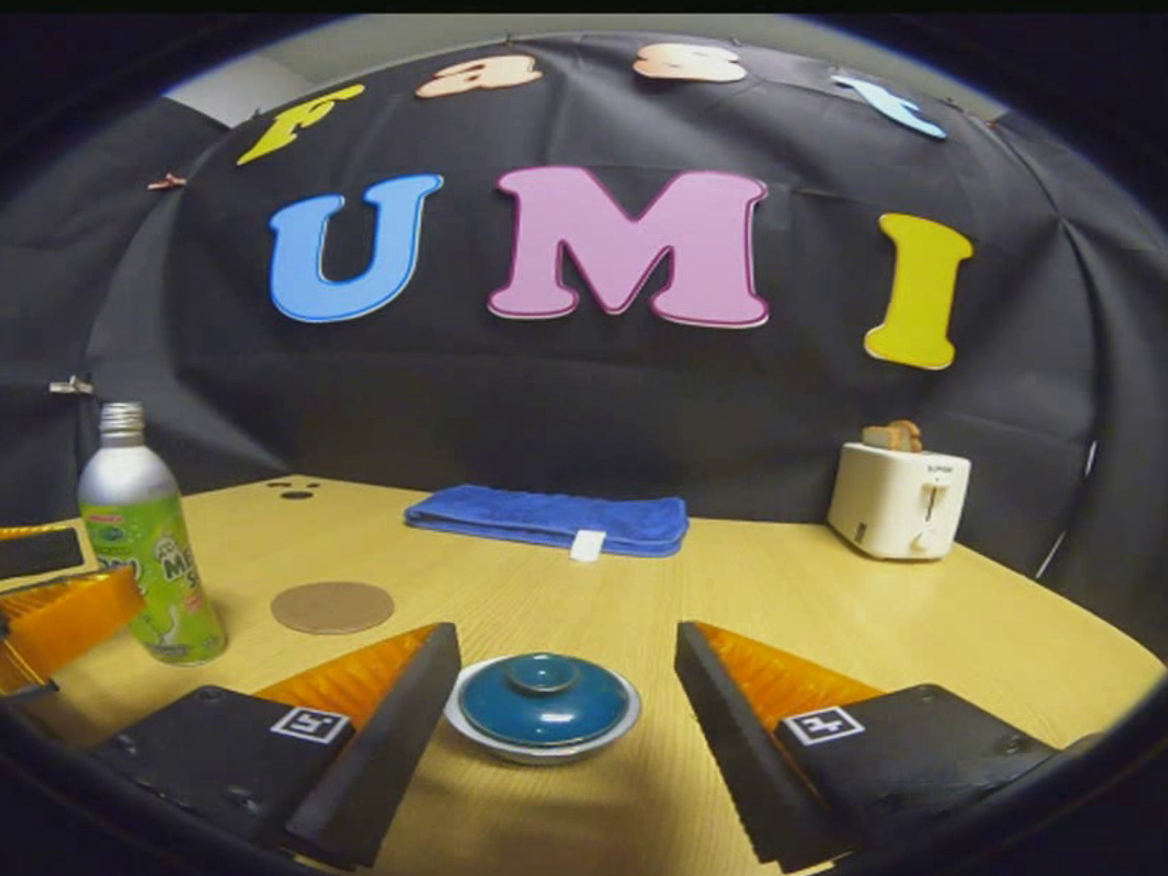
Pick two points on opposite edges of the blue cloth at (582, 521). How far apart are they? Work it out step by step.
Real size ≈ 34.6 cm
Edge pixels: (406, 511), (685, 528)
Size in pixels = √((685 − 406)² + (528 − 511)²) = 280 px
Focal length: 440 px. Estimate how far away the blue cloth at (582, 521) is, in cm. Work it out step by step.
Distance = focal length × real size ÷ size in pixels = 440 × 34.6 ÷ 280 = 54.4 cm
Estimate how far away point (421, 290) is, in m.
0.519
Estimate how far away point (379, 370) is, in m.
0.581
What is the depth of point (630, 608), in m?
0.335
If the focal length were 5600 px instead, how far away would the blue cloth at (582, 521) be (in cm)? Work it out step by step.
Distance = focal length × real size ÷ size in pixels = 5600 × 34.6 ÷ 280 = 692.0 cm
